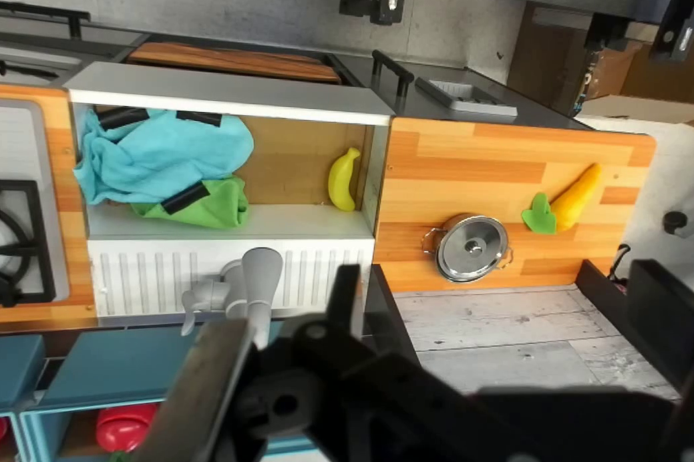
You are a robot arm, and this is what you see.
I'm curious, is the pot seen at (471, 248) narrower than 4 cm? Yes or no? Answer: No
where is the pot seen at (471, 248) relative to the green leaf seen at (539, 219) in camera left/right, up/down, forward/back terms? No need to be exact. Answer: 10 cm to the left, 4 cm down, 4 cm back
